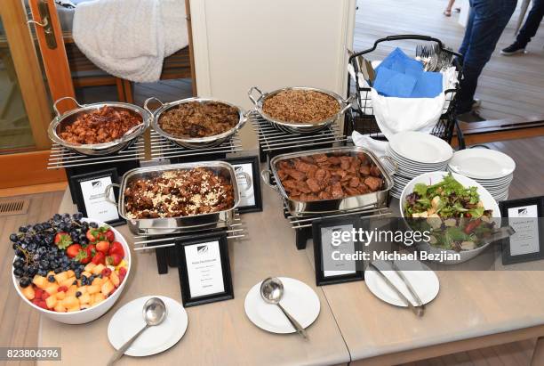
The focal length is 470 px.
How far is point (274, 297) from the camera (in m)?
1.109
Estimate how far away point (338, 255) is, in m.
1.136
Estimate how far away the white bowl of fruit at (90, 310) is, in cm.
106.6
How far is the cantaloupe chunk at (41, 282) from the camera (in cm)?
103.4
